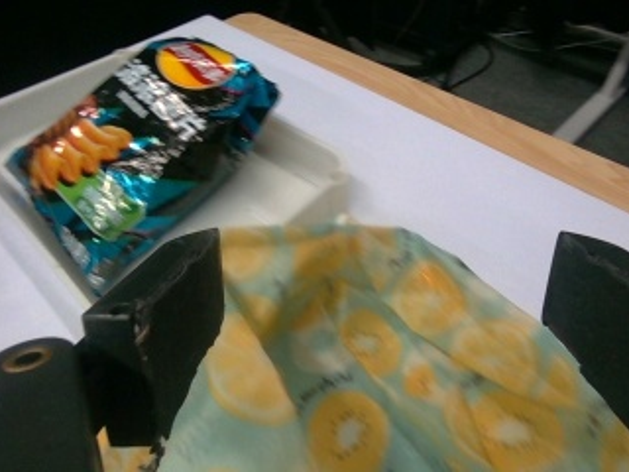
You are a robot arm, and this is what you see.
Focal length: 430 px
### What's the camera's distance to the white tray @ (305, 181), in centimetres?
37.5 cm

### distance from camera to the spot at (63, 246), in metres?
0.311 m

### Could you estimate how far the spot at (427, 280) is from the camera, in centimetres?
26.8 cm

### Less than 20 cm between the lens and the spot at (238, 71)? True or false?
False

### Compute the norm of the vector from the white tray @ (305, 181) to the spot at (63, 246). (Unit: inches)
7.4 in

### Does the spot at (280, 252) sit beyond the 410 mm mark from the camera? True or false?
False

